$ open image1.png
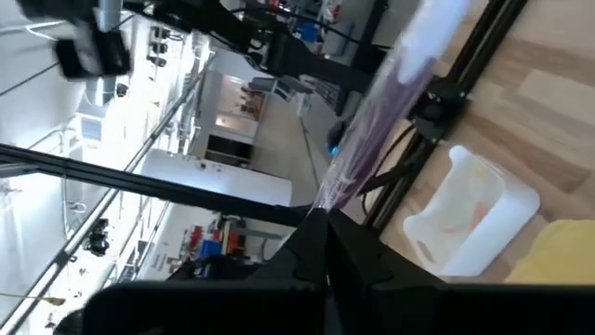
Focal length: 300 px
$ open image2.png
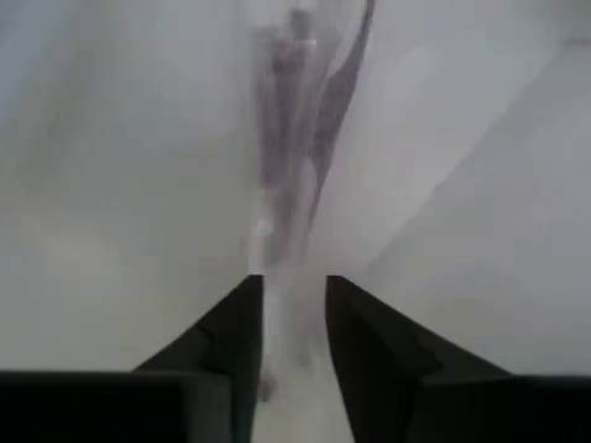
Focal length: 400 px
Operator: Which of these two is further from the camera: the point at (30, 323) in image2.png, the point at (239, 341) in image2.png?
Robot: point at (30, 323) in image2.png
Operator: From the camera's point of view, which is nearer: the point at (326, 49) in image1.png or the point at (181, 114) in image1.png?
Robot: point at (326, 49) in image1.png
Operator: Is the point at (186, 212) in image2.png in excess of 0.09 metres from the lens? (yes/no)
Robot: yes
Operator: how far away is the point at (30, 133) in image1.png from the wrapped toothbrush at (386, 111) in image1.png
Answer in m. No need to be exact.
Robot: 3.7
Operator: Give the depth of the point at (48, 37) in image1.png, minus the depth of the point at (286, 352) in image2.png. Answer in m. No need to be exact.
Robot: 2.6
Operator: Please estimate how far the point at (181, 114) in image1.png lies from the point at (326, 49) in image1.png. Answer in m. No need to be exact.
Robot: 4.1
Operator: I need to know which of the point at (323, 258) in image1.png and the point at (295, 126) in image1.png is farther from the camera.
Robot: point at (295, 126) in image1.png
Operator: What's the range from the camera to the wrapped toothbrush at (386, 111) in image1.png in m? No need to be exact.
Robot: 0.1
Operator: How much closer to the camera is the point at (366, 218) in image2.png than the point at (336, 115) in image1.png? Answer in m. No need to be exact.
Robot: 1.0
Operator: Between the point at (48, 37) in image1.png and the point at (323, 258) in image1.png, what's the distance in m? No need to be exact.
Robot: 3.8
